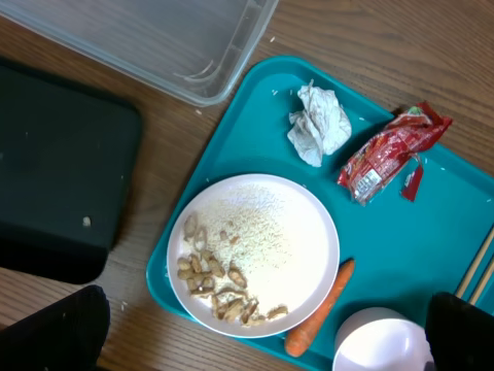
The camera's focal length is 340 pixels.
Would the teal tray at (x=410, y=241) require a move to the left to line up with the stationary gripper?
yep

Using the white tissue at (x=319, y=134) as the anchor, say whether the teal tray at (x=410, y=241) is right or left of it in the image.
right

After the gripper moves 0.1 meters in its pointing direction, are the fingertips beyond the point level with the white tissue at (x=319, y=134)?
nope

If the white bowl at (x=307, y=211) were picked up and set down at the red wrapper at (x=410, y=134), which way would it have moved across the image: left or right?
right

